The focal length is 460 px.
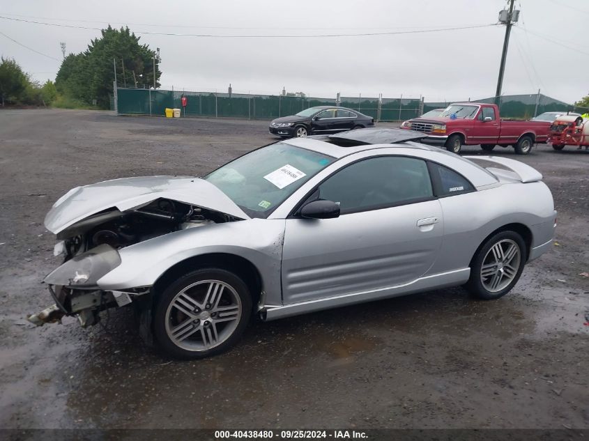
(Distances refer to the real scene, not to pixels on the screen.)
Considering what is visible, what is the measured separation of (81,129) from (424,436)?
2217 cm

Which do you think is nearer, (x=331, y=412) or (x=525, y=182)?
(x=331, y=412)

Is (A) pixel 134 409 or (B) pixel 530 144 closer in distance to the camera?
(A) pixel 134 409

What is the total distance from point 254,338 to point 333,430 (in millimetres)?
1167

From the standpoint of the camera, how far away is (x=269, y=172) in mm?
4203

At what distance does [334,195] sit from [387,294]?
3.25 ft

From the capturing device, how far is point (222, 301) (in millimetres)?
3465

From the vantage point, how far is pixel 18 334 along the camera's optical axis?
12.0 ft

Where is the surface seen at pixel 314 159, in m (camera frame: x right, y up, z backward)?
(0.17, 0.54, -4.09)

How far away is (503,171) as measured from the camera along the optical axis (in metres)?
5.34

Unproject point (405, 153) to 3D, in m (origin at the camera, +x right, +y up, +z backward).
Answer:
(1.01, 0.61, -4.23)

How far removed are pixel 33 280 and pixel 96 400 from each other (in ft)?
7.36

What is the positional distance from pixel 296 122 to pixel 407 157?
15403mm

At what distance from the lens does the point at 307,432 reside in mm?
2742

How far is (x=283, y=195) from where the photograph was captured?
3.72 m

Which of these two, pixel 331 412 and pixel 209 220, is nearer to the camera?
pixel 331 412

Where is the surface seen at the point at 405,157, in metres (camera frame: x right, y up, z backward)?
(1.01, 0.57, -4.22)

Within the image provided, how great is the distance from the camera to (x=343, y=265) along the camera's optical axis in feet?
12.2

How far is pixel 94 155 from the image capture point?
13.1 metres

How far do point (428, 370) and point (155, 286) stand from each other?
81.7 inches

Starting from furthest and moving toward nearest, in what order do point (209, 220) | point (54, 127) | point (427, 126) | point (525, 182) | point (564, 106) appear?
point (564, 106), point (54, 127), point (427, 126), point (525, 182), point (209, 220)

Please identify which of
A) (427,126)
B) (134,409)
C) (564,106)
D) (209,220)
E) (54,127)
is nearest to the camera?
(134,409)

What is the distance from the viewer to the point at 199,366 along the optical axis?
3338mm
